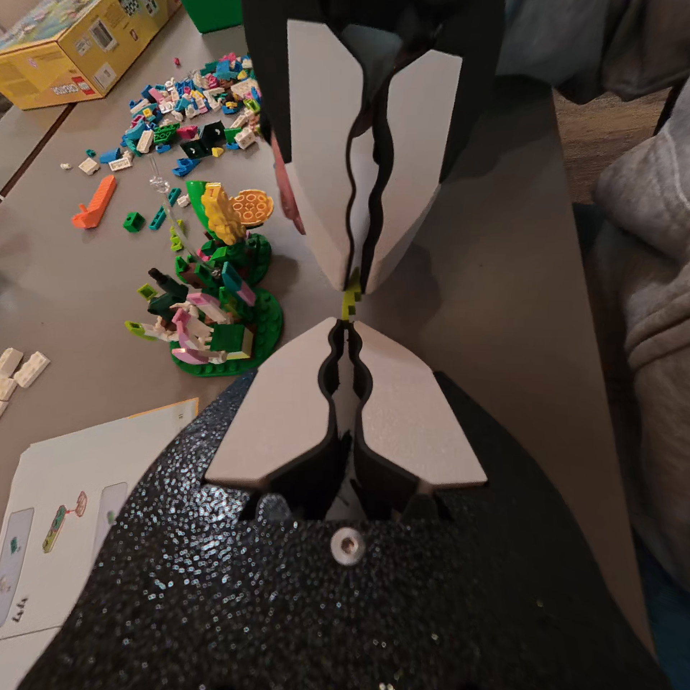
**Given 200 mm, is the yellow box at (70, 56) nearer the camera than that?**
no

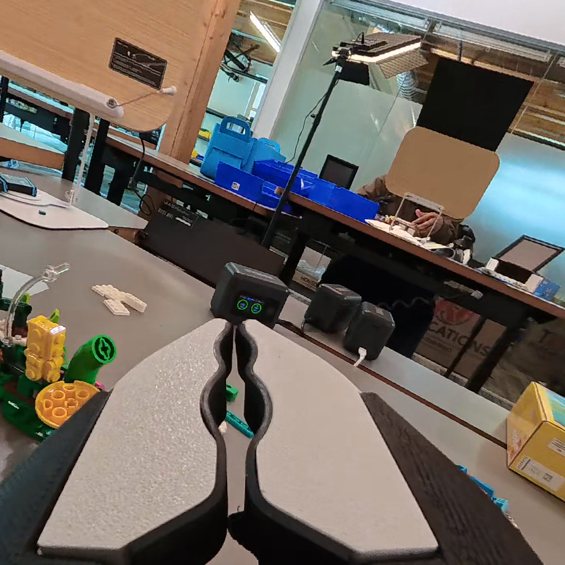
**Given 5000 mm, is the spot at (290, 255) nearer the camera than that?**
yes

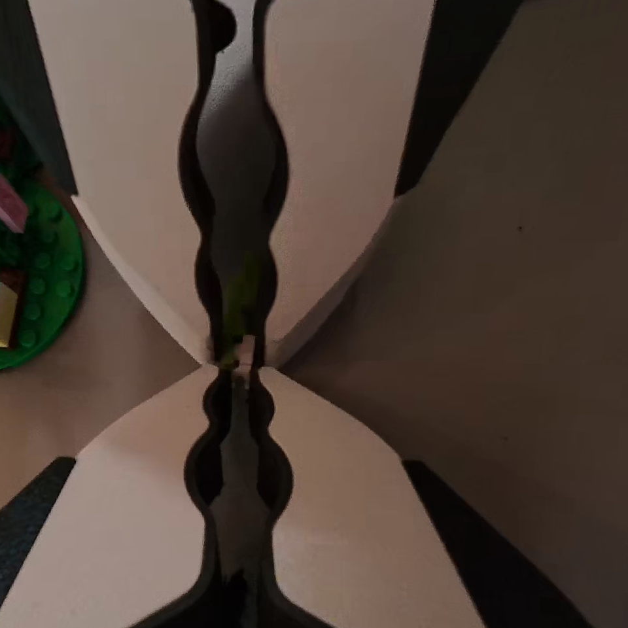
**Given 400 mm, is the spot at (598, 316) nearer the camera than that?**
yes

